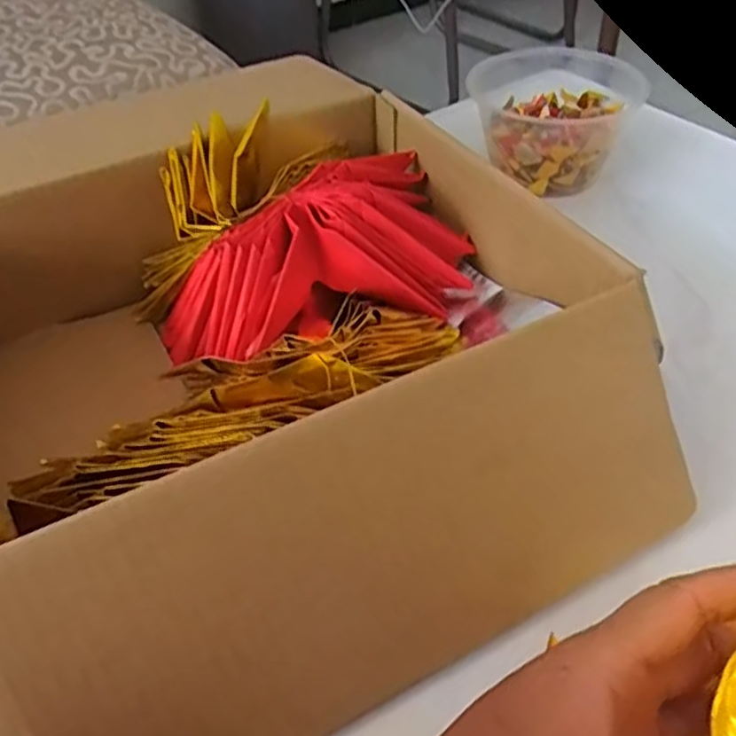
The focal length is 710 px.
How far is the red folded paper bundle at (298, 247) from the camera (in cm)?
44.4
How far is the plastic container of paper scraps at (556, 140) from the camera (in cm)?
60.7
